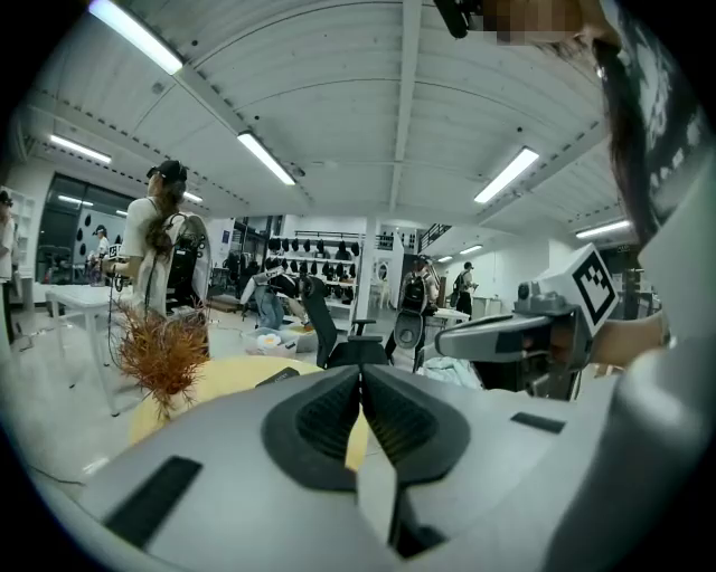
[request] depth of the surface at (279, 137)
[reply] 1.73 metres
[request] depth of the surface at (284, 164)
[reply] 2.34 metres
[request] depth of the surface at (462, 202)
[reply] 2.91 metres
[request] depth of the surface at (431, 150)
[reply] 1.77 metres
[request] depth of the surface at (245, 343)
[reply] 1.79 metres
